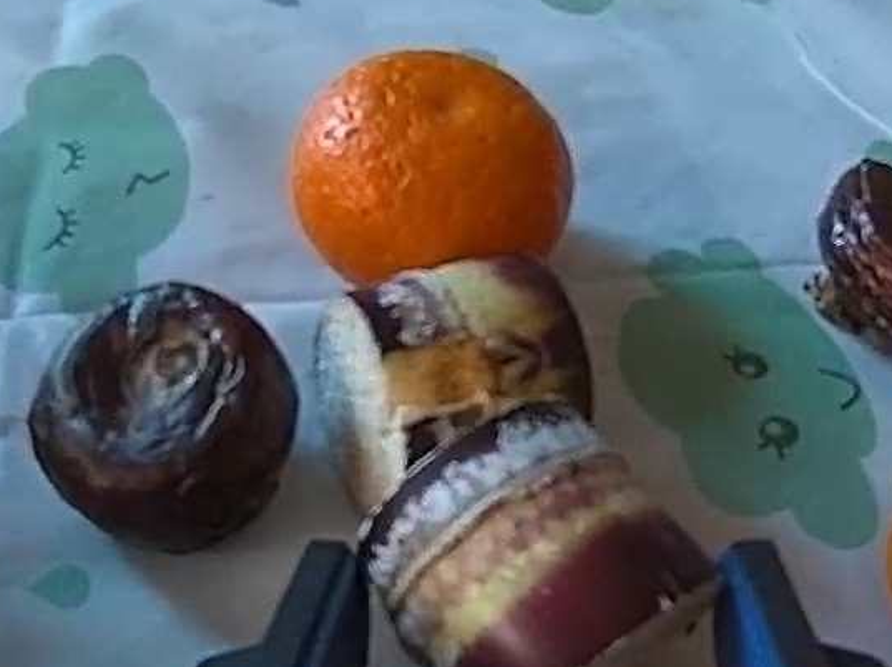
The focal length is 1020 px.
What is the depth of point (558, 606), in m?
0.100
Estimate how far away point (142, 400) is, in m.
0.126
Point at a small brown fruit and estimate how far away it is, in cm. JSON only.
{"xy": [166, 417], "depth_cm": 12.5}
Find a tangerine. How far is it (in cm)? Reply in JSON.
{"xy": [424, 161], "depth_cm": 15.3}
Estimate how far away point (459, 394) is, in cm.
12.8
